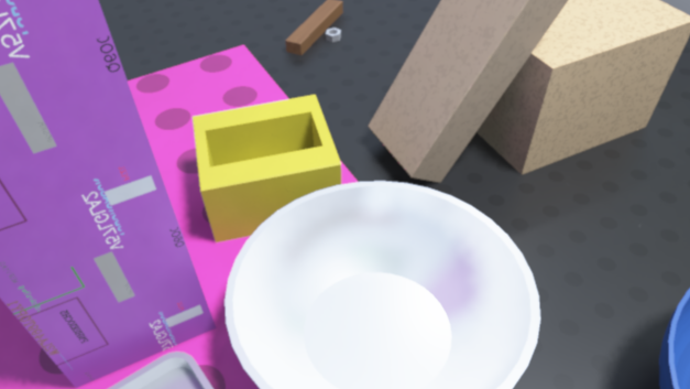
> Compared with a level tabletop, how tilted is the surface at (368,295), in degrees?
0°
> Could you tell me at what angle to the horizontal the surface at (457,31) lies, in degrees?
57°
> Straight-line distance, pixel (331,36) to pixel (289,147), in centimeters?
13.4 cm
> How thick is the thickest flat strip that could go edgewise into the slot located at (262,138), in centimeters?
2.8 cm
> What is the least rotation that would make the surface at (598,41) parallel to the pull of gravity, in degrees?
90°
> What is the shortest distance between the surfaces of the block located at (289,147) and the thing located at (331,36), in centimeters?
11.4 cm
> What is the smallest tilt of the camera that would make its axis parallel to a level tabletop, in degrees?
44°
